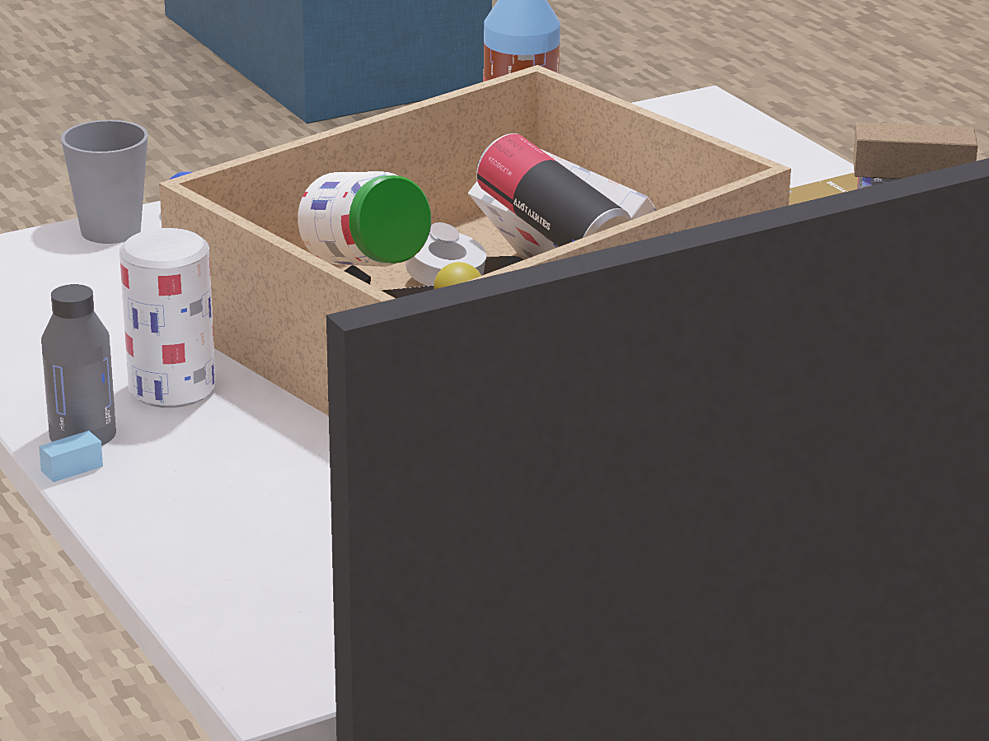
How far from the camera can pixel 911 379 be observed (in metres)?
1.421

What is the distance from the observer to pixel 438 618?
1317 millimetres

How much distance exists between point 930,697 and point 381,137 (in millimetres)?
762

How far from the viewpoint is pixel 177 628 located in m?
1.624

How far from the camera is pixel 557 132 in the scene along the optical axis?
7.176 feet

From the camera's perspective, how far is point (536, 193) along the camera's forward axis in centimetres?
194.5

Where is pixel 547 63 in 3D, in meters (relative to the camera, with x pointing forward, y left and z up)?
(2.266, -0.048, 0.277)

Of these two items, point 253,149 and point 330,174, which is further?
point 253,149

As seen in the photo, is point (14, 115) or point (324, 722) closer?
point (324, 722)

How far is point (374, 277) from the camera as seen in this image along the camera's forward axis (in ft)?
6.833

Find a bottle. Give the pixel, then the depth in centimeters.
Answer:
[77,367], 179.8 centimeters

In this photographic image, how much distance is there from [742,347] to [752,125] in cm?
107.8

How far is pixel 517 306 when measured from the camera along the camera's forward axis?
1257 millimetres

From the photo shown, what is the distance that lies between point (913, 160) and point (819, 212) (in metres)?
0.479

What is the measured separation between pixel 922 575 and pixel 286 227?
0.740m

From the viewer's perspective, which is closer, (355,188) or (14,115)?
(355,188)

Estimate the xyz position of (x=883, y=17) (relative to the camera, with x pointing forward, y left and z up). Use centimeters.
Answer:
(467.8, -72.6, 65.8)

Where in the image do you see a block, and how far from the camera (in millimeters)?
(71, 456), 1788 millimeters

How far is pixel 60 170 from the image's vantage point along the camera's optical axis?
4.006 meters
